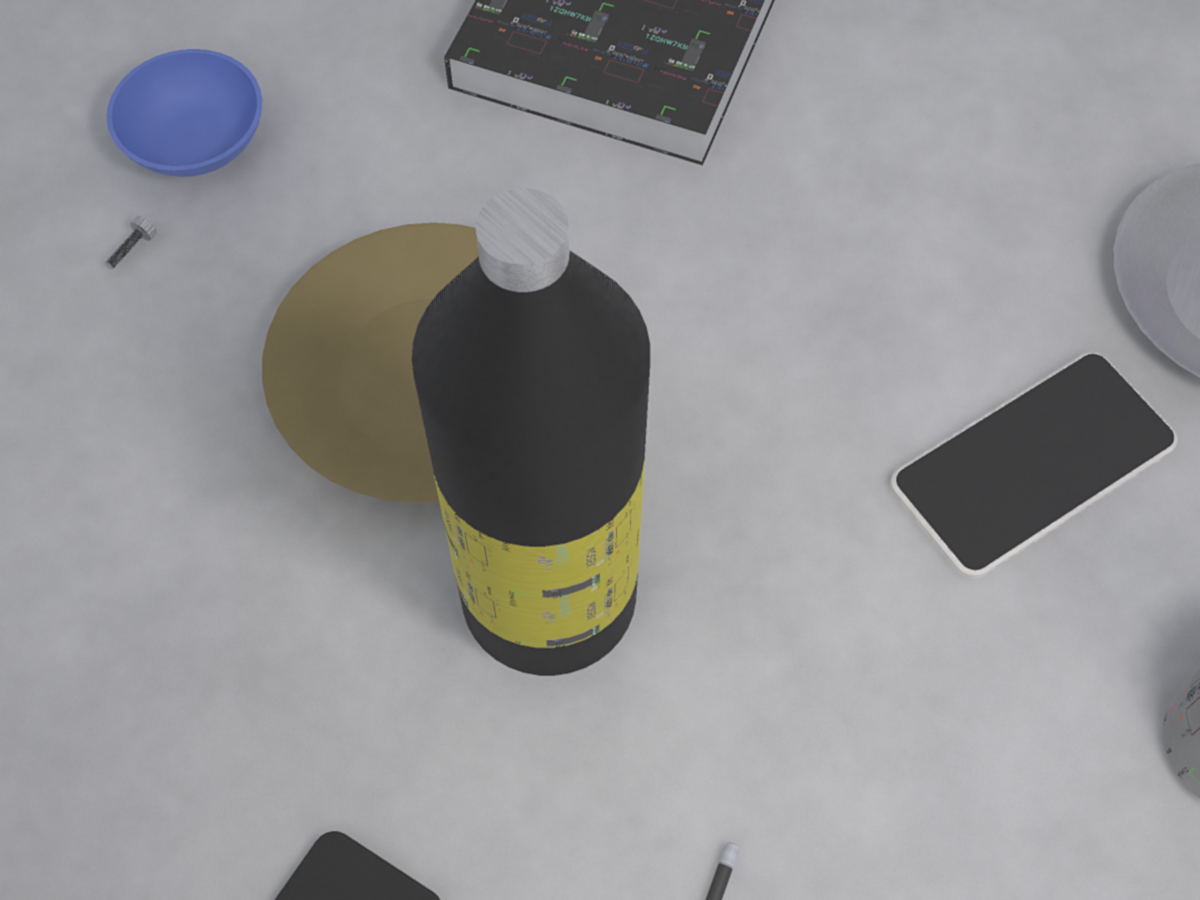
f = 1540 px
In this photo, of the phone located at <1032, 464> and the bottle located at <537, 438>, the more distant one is the phone.
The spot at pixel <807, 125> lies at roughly 91.0 centimetres from the camera.
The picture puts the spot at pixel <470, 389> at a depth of 53.7 centimetres.
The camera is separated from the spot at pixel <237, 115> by 90.5 centimetres.
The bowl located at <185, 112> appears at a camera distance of 90.9 centimetres.
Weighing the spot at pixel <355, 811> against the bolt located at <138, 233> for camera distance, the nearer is the spot at pixel <355, 811>.
